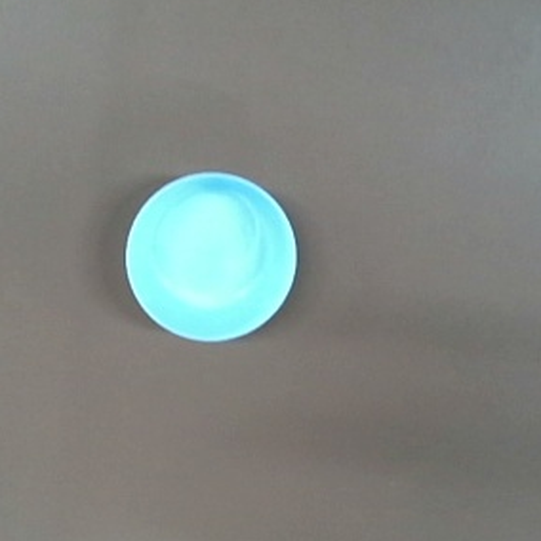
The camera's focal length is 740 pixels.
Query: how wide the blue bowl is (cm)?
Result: 12.4 cm.
